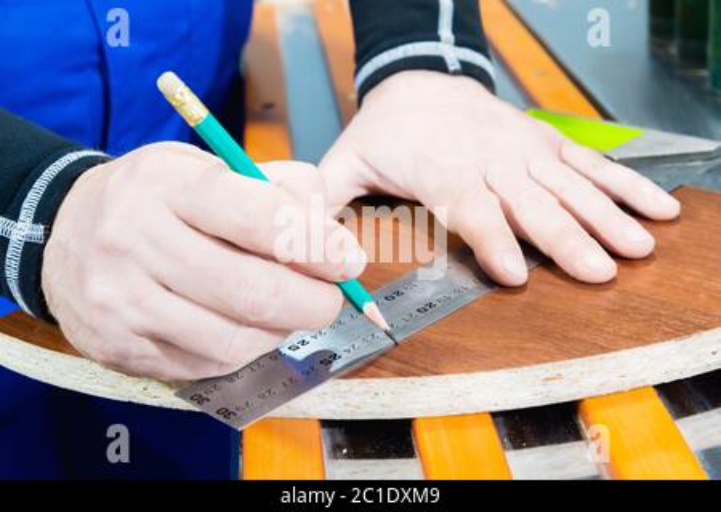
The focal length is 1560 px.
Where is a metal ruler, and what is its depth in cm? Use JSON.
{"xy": [345, 341], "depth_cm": 61.7}
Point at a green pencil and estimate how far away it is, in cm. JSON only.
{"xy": [247, 168], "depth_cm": 56.1}
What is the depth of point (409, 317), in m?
0.630
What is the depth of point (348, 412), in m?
0.595
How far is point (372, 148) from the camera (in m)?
0.747
